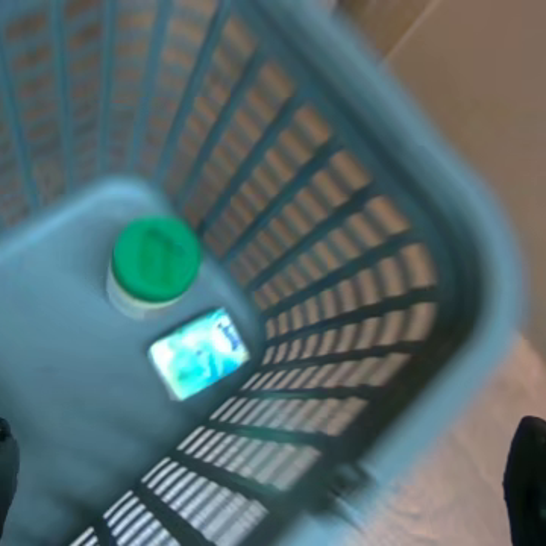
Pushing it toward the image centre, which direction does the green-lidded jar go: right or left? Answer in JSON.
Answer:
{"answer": "right"}
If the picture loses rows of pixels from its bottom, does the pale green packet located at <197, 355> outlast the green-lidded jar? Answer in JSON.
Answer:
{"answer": "no"}
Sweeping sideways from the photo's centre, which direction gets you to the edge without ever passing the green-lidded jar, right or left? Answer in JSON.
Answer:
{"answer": "right"}
